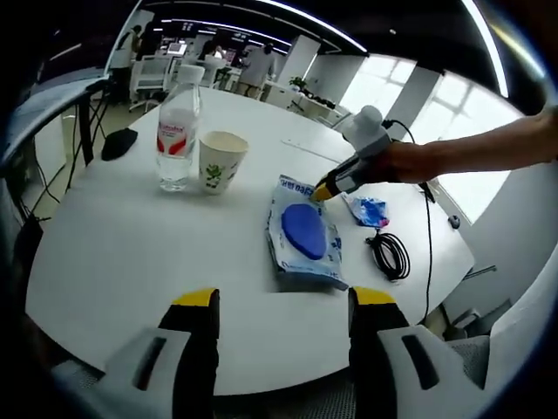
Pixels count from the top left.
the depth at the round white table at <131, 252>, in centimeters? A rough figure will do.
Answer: ~15 cm.
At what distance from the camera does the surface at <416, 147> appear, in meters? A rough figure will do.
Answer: ~0.23 m.
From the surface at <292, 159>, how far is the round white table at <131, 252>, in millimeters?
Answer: ~432 mm.
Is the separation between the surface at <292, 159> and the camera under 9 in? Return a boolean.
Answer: False
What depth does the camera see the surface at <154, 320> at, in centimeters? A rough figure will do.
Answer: ~12 cm.
